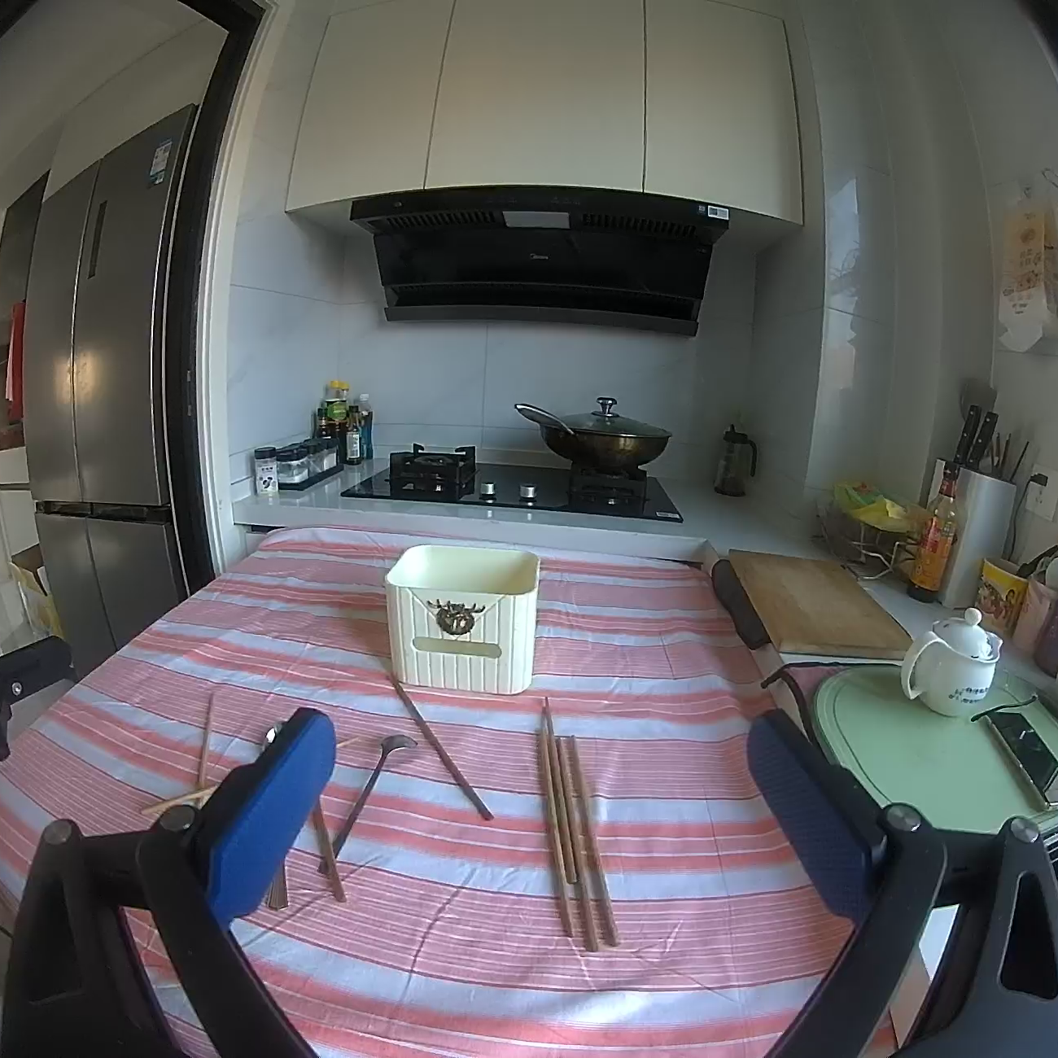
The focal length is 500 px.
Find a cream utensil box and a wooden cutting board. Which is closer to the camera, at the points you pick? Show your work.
Cream utensil box: pixel (464, 608), depth ≈ 50.6 cm
Wooden cutting board: pixel (812, 608), depth ≈ 61.2 cm
Comparison: 50.6 < 61.2
Closer to the camera: cream utensil box
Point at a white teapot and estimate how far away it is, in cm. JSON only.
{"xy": [947, 666], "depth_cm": 36.8}
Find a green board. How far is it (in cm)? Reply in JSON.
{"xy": [947, 766], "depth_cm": 31.7}
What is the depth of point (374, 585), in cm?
78.0
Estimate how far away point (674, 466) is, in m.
1.45
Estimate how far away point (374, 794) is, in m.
0.39
